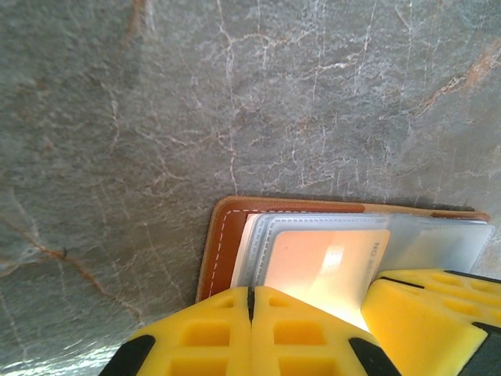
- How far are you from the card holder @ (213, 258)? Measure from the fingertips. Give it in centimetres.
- Approximately 2.0 cm.
